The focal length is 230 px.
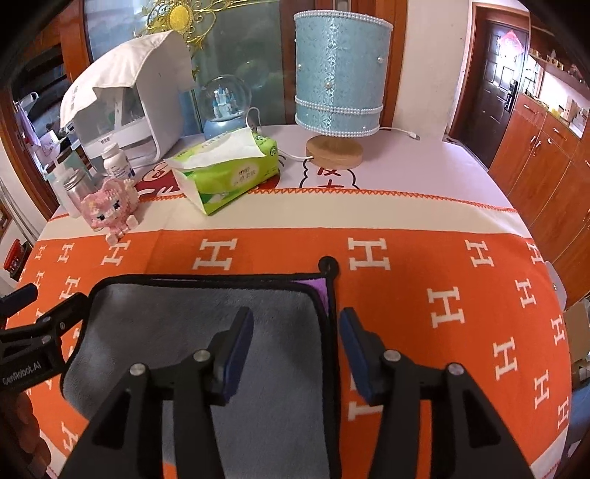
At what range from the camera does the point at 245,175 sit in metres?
0.284

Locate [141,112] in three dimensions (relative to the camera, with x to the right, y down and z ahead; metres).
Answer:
(-0.301, -0.275, 0.295)

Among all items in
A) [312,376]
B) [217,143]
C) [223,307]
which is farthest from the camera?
[217,143]

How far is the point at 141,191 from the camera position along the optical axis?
1.126 feet

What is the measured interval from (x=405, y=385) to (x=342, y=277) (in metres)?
0.174

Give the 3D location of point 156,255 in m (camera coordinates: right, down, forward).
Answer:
(-0.179, 0.003, 0.251)

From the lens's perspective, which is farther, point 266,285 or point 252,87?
point 252,87

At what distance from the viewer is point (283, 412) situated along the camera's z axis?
0.463 ft

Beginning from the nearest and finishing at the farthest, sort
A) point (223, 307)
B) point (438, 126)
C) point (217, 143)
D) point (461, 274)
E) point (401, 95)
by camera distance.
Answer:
1. point (223, 307)
2. point (461, 274)
3. point (217, 143)
4. point (401, 95)
5. point (438, 126)

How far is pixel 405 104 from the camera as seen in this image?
15.61 inches

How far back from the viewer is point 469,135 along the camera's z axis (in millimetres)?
1962

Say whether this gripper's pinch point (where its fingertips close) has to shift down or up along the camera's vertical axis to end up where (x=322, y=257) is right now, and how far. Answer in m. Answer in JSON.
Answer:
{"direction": "up", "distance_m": 0.032}

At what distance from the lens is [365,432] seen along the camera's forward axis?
0.454 ft

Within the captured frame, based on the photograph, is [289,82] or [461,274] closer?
[461,274]

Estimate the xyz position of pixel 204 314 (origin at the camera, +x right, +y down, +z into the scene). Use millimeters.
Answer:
(-86, 57, 196)

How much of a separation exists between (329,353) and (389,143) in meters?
0.431

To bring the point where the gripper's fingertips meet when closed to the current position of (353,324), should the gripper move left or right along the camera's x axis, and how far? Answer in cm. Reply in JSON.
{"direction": "right", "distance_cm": 2.3}

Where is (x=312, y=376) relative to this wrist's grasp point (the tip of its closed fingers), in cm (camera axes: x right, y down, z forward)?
(1.2, 6.1, 3.2)

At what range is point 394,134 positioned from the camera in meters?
0.441

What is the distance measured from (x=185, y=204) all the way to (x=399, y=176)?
34.5 cm

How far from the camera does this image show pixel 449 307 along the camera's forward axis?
0.200 meters

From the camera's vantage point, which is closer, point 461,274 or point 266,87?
point 461,274

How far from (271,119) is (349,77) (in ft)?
1.134

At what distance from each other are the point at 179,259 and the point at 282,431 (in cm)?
21.4

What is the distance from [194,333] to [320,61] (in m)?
0.344

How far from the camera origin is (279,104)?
1.570 feet

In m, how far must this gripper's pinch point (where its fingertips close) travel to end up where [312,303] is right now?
0.070
